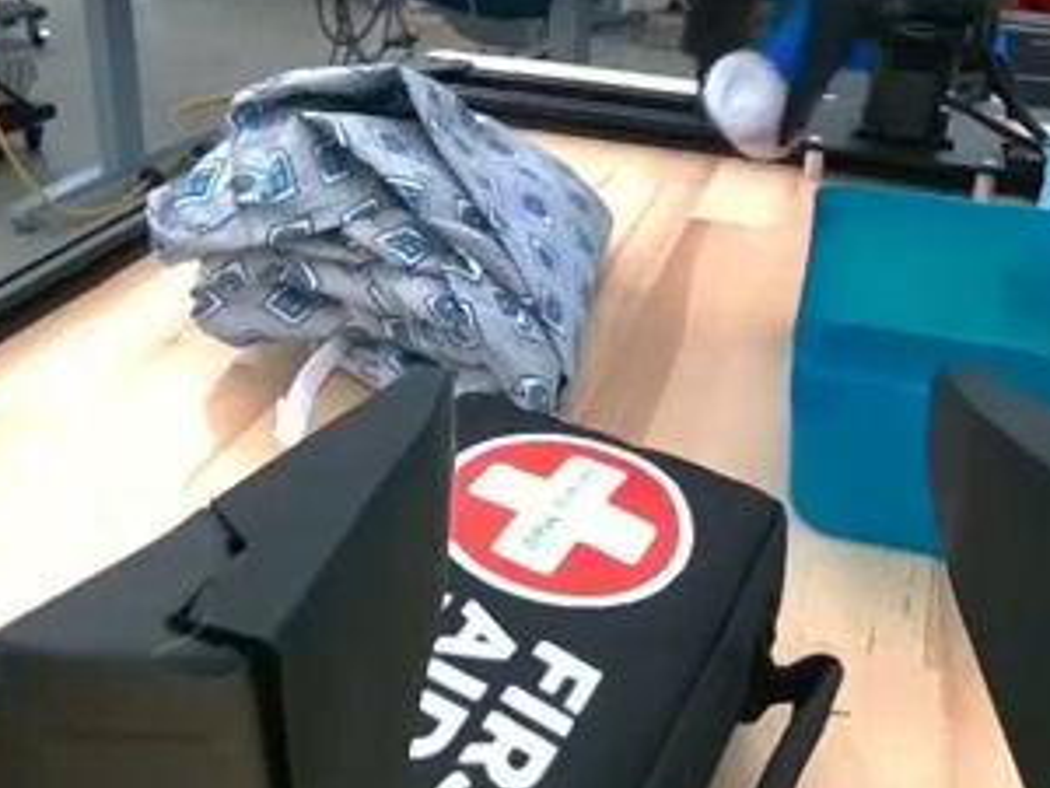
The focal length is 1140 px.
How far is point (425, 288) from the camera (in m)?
0.43
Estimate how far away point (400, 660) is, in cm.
8.5
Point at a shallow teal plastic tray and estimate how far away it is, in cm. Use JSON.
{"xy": [957, 285], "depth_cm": 52.1}
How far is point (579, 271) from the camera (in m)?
0.48
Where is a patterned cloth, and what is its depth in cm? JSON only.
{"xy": [372, 218], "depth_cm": 43.6}
